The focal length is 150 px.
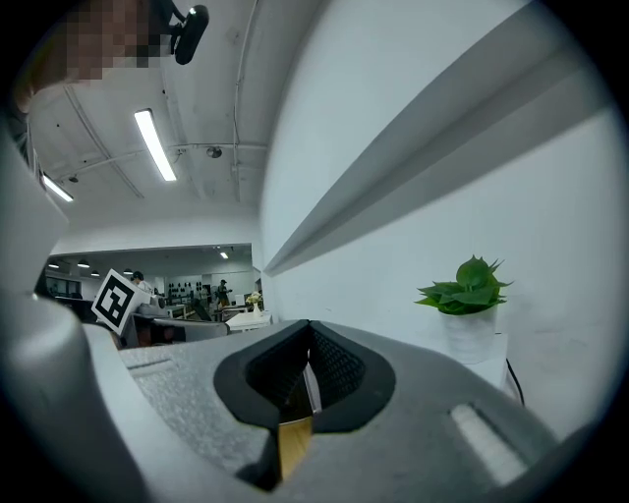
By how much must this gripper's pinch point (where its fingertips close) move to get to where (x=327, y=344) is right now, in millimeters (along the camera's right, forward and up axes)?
(16, -24, -6)

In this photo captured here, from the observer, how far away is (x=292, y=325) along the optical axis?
0.319ft

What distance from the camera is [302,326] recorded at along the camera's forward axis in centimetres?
9.7

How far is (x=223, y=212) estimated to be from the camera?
287.4 centimetres

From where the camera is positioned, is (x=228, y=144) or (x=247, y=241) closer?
(x=228, y=144)

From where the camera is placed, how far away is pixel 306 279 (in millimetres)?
1155

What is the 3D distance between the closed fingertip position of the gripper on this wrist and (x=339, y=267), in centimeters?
63.1

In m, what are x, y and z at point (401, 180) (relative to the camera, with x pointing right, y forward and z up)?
(0.260, 0.380, 0.205)

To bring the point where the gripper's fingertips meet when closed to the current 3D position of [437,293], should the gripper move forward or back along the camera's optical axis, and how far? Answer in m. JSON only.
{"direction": "forward", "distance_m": 0.095}

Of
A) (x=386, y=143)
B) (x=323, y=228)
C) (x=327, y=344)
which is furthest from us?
(x=323, y=228)

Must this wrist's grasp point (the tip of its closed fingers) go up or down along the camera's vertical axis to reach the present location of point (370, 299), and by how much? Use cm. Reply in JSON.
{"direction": "down", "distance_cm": 14.2}

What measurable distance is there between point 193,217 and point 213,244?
77.2cm

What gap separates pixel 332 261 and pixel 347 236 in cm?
18.6

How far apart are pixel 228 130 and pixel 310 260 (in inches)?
74.12

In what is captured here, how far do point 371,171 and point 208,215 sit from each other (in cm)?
339.9

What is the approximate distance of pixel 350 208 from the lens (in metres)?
0.612

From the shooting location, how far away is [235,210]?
298.0 cm

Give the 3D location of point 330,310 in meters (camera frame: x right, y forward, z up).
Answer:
(0.099, 0.830, -0.362)

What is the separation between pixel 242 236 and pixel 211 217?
0.792 meters

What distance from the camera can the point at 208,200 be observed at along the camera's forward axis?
2.761m

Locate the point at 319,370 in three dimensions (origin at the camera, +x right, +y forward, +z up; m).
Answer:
(0.004, 0.087, -0.085)

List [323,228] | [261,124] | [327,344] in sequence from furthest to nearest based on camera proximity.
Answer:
[261,124], [323,228], [327,344]

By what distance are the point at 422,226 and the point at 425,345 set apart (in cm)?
34.2

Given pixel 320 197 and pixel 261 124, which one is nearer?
pixel 320 197

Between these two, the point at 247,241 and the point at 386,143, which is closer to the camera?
the point at 386,143

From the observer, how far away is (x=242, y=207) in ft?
9.984

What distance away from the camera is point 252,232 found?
3.058 metres
